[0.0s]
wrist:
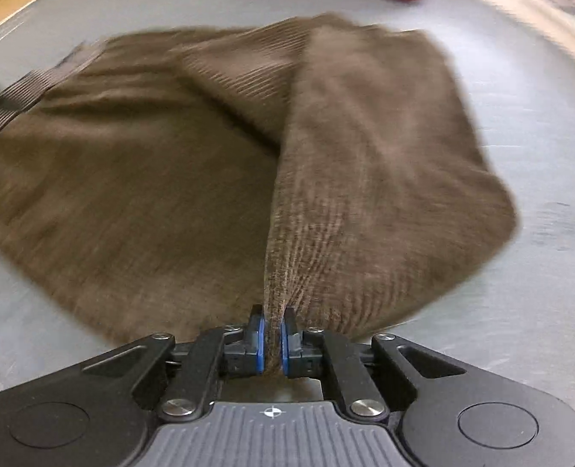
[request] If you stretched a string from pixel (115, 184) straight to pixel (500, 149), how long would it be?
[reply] 16.2 inches.
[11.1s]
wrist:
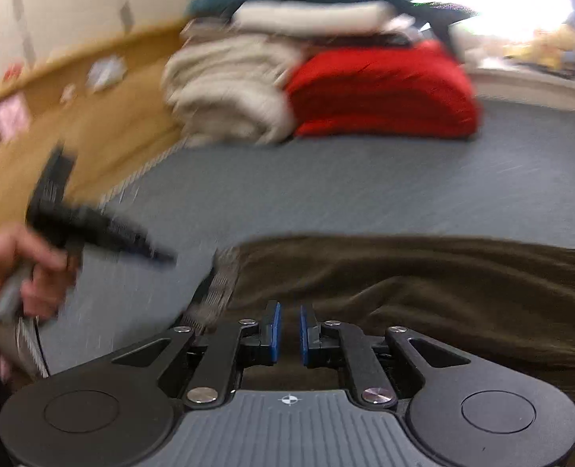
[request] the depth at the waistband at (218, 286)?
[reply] 18.3 inches.
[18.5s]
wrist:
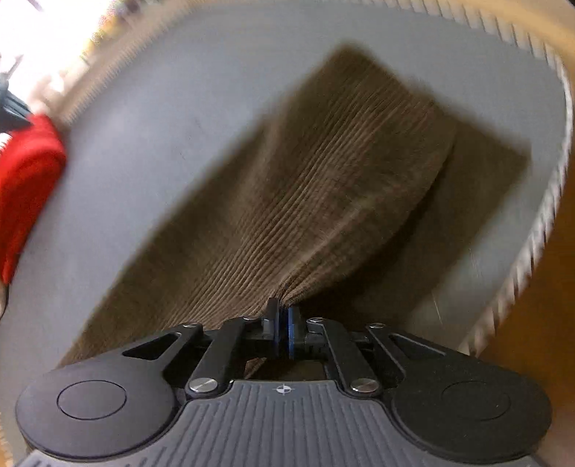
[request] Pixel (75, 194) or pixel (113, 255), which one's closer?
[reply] Pixel (113, 255).
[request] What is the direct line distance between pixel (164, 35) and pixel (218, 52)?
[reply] 24.5 inches.
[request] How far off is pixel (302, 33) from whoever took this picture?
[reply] 15.3 inches.
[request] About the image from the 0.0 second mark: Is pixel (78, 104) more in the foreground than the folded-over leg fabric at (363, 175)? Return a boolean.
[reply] False
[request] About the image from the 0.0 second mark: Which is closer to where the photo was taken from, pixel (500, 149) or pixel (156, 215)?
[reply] Pixel (156, 215).
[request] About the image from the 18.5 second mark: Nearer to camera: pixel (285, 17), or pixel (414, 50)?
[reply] Pixel (414, 50).
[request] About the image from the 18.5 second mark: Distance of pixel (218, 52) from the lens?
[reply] 19.0 inches.
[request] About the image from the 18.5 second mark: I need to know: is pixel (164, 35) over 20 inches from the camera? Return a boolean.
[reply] True
